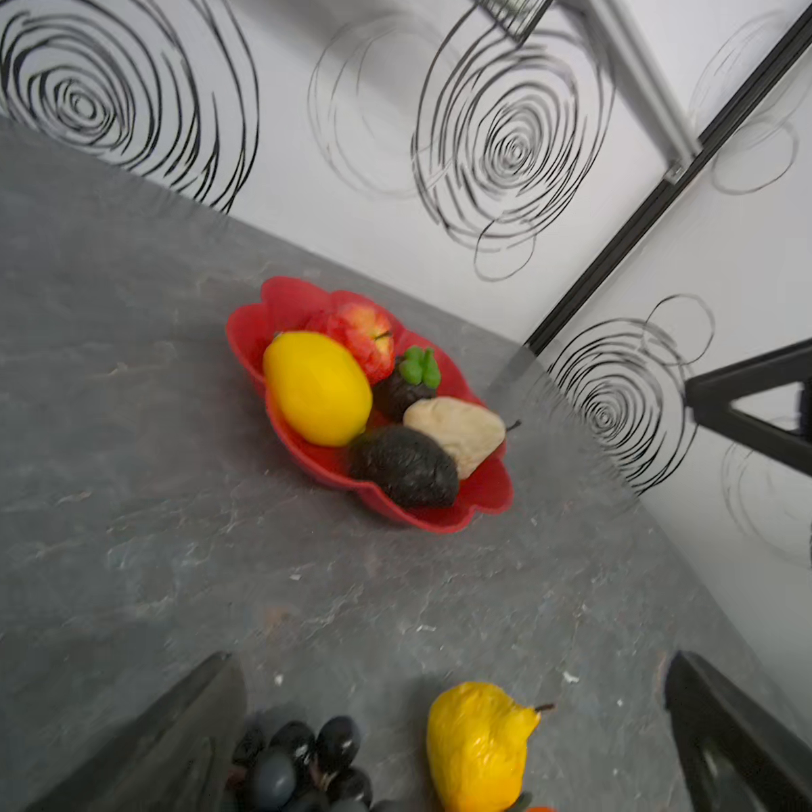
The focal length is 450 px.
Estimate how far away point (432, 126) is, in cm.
59.0
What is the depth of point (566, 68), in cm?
61.2
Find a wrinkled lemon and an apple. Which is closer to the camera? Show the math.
Wrinkled lemon: at (319, 384), depth ≈ 30.9 cm
Apple: at (359, 325), depth ≈ 35.9 cm
Comparison: 30.9 < 35.9
Closer to the camera: wrinkled lemon
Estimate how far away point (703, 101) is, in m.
0.74
